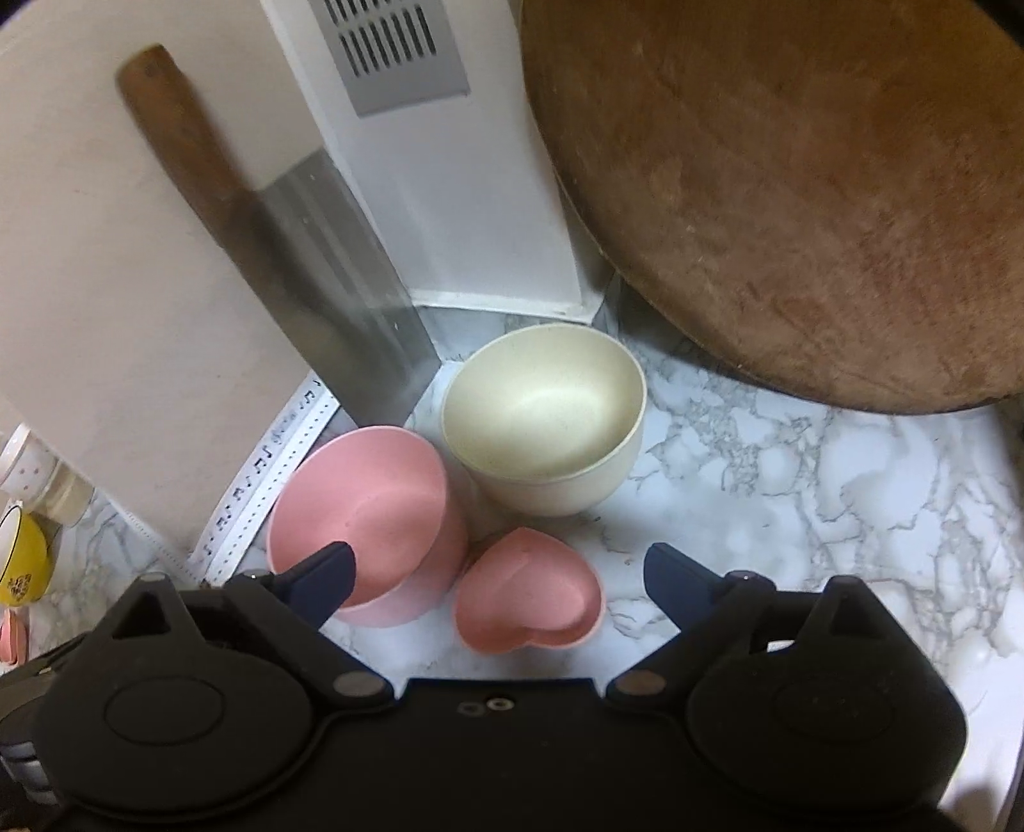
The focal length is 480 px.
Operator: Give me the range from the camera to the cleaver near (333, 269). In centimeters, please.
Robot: 26.4 centimeters.
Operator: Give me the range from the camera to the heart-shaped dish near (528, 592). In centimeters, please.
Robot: 24.2 centimeters.
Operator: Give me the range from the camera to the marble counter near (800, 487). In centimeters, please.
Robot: 23.9 centimeters.
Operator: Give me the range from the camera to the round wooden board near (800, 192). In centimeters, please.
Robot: 15.9 centimeters.
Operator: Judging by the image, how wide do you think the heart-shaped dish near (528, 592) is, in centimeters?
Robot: 7.4 centimeters.
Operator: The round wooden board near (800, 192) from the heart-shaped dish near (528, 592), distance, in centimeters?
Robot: 23.8 centimeters.
